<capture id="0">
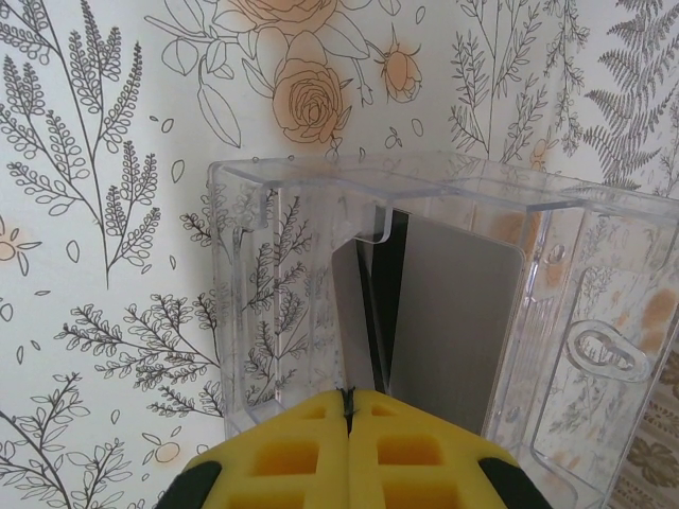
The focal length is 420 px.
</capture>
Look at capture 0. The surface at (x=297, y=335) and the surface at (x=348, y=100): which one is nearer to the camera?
The surface at (x=348, y=100)
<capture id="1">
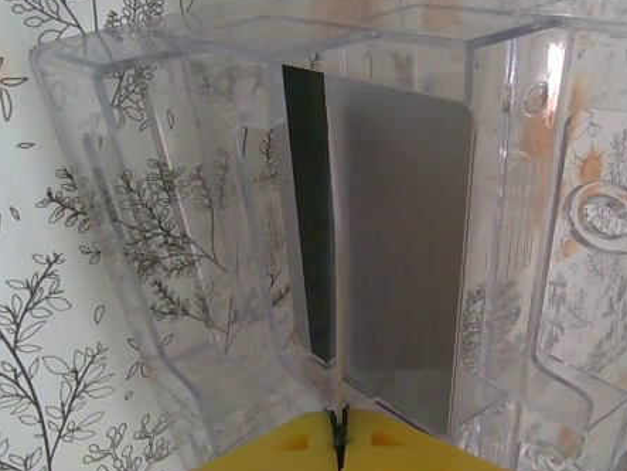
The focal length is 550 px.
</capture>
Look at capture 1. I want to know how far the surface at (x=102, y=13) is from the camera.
12.4 centimetres
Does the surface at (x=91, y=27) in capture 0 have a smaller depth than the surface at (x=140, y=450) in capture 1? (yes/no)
Yes
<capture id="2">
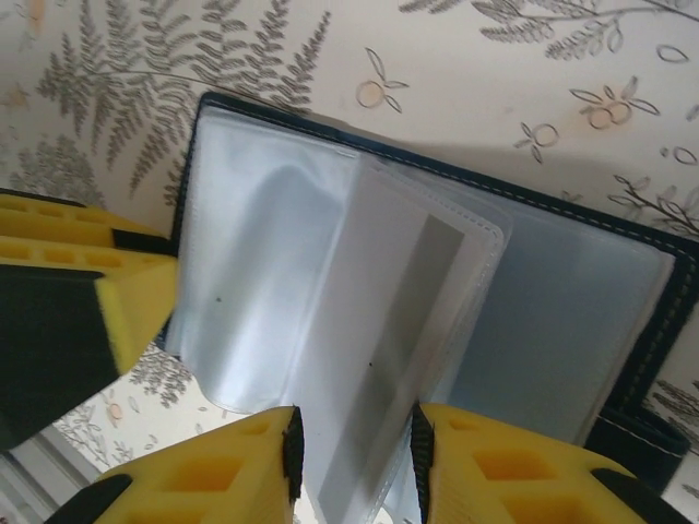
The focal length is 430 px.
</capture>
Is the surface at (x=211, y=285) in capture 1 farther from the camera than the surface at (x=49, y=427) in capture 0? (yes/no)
Yes
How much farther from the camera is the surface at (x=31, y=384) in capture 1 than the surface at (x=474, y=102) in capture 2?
3.5 centimetres
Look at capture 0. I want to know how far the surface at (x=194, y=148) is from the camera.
12.4 centimetres
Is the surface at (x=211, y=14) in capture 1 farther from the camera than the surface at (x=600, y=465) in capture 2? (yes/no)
Yes
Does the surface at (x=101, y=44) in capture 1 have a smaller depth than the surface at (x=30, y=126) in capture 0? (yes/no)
No
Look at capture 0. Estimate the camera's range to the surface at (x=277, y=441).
7.0 centimetres
